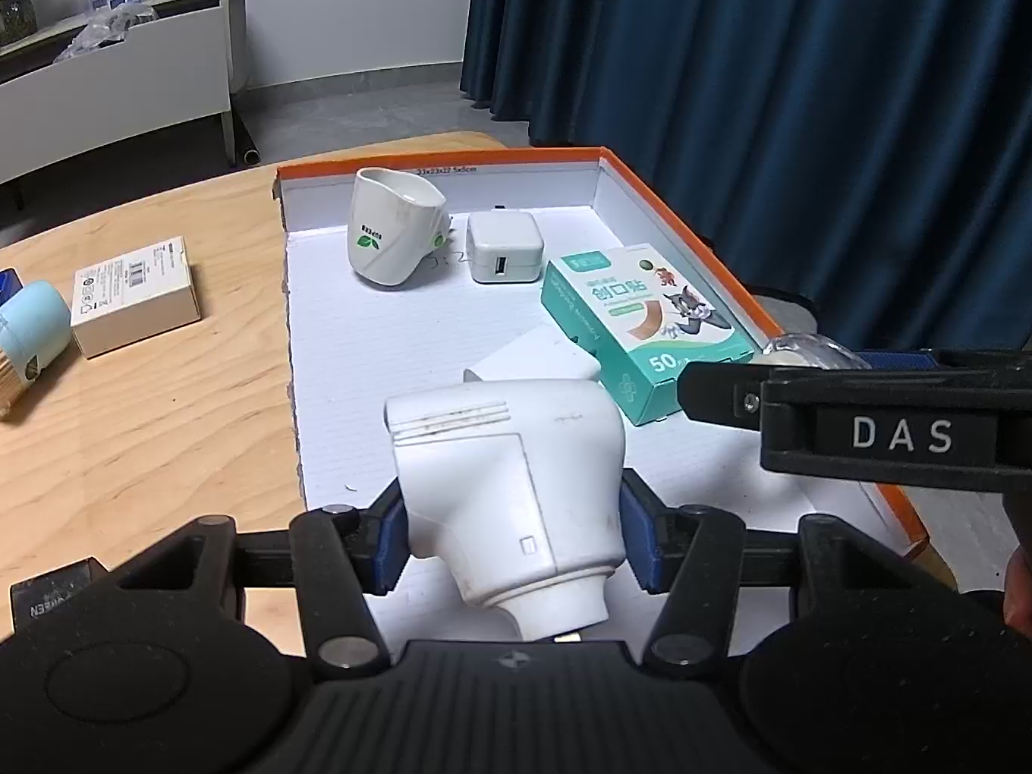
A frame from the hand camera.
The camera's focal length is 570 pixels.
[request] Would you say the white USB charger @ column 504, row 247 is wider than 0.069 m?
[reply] no
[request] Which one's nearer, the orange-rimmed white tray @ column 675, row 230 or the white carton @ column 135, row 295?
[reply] the white carton
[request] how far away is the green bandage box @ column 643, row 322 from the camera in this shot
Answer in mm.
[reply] 275 mm
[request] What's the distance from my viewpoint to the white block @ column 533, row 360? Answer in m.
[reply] 0.253 m
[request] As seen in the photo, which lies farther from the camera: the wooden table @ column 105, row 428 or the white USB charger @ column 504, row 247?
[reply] the white USB charger
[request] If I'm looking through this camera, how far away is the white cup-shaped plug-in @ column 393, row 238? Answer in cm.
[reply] 28.9 cm
